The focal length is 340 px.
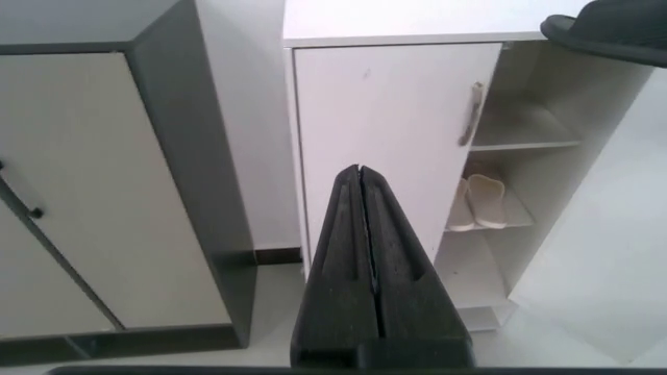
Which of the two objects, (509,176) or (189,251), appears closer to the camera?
(189,251)

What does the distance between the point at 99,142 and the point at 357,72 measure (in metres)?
0.356

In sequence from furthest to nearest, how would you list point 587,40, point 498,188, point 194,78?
point 498,188 > point 194,78 > point 587,40

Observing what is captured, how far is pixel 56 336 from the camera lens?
0.823 meters

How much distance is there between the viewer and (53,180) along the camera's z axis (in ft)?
1.651

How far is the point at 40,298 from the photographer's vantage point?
709 millimetres

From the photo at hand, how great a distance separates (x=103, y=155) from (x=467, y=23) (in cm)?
51.4

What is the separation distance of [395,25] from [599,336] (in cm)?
87.4

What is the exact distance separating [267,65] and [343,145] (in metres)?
0.326

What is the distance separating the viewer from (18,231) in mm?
573

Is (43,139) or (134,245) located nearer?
(43,139)

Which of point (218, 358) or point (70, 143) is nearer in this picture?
point (70, 143)

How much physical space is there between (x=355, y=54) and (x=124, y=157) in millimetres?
346

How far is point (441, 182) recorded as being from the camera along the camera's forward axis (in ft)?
1.847

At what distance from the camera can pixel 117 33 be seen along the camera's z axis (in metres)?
0.398

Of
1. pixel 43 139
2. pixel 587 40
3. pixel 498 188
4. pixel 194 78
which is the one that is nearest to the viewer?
pixel 587 40

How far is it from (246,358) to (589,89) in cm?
98.3

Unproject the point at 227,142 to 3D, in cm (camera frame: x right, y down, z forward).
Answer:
(-24.4, -12.3, 81.3)

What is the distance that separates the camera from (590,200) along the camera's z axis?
61.6 centimetres

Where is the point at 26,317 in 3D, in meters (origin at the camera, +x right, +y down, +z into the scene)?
(-0.670, 0.272, 0.755)

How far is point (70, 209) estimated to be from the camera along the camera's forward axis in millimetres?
544

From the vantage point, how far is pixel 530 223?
0.770 m

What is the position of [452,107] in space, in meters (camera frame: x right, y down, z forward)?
(0.168, -0.118, 0.468)
